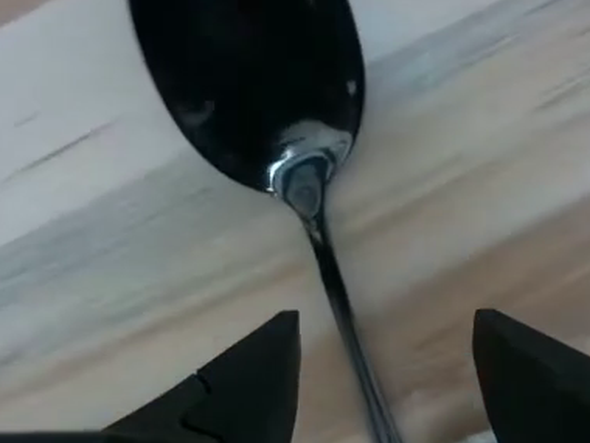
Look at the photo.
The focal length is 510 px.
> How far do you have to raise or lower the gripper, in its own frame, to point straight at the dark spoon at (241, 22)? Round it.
The gripper should go 6 cm up.
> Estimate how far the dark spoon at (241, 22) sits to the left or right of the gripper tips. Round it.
Roughly 3 cm to the left.
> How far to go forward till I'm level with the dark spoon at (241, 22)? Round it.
2 cm ahead.
